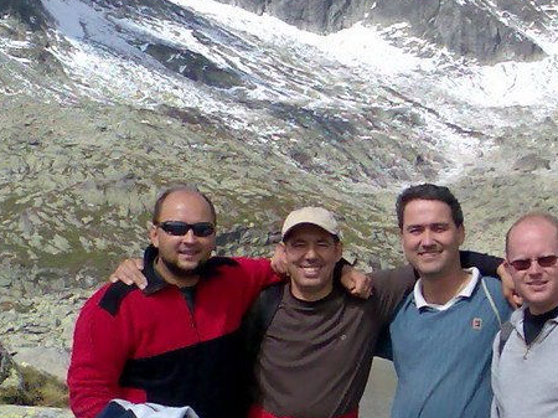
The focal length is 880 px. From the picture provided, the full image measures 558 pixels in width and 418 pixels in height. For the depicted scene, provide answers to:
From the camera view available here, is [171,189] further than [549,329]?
Yes

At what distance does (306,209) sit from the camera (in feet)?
21.2

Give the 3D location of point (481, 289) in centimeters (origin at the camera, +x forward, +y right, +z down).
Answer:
(627, 147, 58)

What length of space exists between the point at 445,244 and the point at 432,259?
142mm

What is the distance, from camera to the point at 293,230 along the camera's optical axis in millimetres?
6116

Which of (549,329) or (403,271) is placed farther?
(403,271)

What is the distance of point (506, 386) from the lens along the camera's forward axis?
5.51 metres

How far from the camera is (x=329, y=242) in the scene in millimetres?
6221

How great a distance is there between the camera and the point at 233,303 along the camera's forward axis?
6.24 meters

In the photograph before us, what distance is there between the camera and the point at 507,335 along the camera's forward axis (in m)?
5.68

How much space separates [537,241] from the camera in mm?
5476

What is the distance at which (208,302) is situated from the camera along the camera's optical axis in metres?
6.15

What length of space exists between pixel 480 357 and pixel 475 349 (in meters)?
0.07

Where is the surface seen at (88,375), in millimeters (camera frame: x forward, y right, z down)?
(5902, -1233, 1095)

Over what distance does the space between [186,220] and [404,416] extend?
206 centimetres

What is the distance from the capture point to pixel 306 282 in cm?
613

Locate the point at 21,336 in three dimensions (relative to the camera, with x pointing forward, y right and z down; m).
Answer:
(79.44, -22.08, 11.25)

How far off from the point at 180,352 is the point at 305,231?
1184mm

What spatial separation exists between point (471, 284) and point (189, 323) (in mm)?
2029

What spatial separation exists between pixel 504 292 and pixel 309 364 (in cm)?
148
